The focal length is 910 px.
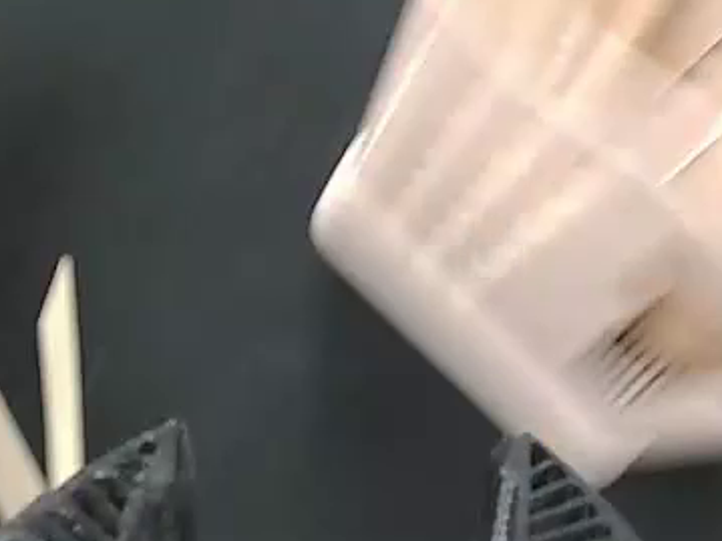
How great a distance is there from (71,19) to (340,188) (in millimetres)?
113

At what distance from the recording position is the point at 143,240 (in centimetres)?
30.2

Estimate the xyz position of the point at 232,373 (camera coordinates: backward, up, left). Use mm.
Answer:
(-298, -34, 42)

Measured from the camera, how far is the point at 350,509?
29.6 centimetres

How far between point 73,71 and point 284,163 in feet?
0.26

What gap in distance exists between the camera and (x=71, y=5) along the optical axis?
31.7 centimetres

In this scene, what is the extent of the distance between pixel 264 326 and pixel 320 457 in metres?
0.05

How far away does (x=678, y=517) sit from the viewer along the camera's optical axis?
1.050 ft

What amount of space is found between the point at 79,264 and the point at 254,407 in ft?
0.25

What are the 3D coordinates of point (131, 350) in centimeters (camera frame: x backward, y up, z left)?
(-29.2, -2.6, 7.5)

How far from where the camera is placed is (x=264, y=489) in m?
0.29

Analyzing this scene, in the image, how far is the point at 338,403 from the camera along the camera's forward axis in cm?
30.3

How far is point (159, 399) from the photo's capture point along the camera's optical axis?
0.29 m

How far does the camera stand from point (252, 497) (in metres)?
0.29

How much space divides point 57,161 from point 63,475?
0.345ft

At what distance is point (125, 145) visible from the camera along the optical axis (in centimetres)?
30.9

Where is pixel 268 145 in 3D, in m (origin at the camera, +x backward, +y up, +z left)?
(-0.320, 0.044, 0.032)

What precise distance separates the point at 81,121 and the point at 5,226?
45mm
